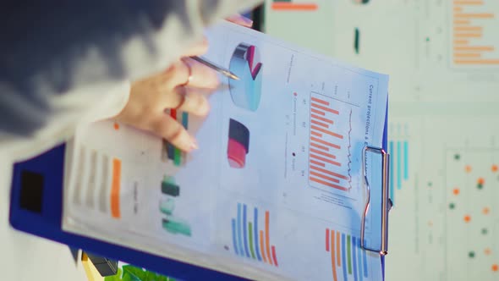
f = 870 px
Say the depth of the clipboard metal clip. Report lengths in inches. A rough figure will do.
about 33 inches
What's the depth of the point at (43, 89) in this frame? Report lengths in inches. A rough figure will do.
about 19 inches
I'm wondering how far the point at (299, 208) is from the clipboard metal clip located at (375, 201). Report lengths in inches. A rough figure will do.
about 4 inches
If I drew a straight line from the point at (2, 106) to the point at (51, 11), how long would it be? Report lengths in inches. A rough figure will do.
about 2 inches
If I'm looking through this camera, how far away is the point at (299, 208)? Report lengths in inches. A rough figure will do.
about 31 inches
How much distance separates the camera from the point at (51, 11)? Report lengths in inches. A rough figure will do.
about 18 inches
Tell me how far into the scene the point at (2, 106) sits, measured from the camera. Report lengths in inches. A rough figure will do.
about 18 inches
